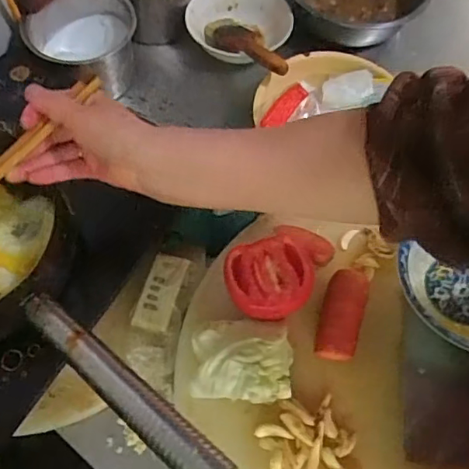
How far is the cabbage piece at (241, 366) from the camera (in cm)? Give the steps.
Endpoints: (192, 351), (293, 351)
Actual size ≈ 9.0 cm
Apparent size = 293 − 192 = 101 px
Focal length ≈ 530 px
Depth = focal length × actual size ÷ apparent size = 530 × 9.0 ÷ 101 = 47.2 cm
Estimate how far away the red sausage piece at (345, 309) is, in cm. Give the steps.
Endpoints: (353, 268), (330, 359)
Actual size ≈ 8.8 cm
Apparent size = √((353 − 330)² + (359 − 268)²) = 94 px
Depth = focal length × actual size ÷ apparent size = 530 × 8.8 ÷ 94 = 49.6 cm
